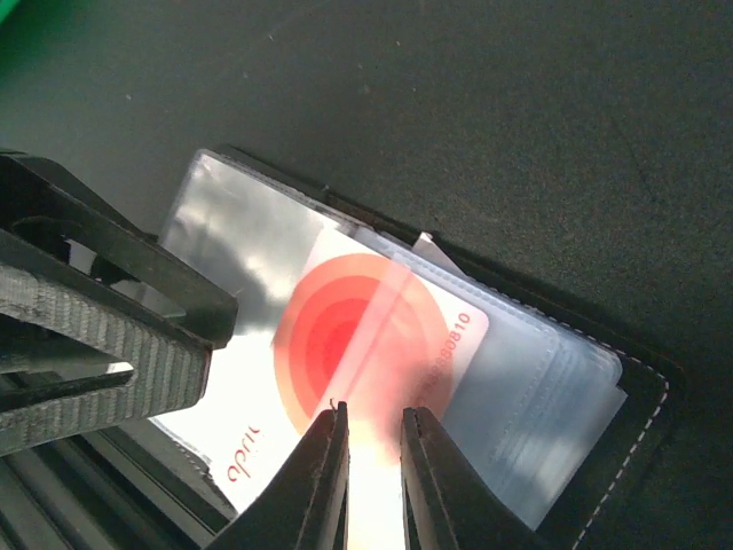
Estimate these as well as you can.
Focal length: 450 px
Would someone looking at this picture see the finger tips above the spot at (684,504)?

yes

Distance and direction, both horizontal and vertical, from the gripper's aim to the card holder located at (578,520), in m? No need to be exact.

0.04m right, 0.02m down

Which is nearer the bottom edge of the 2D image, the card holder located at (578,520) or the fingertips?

the card holder located at (578,520)

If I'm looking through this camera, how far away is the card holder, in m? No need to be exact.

approximately 0.09m

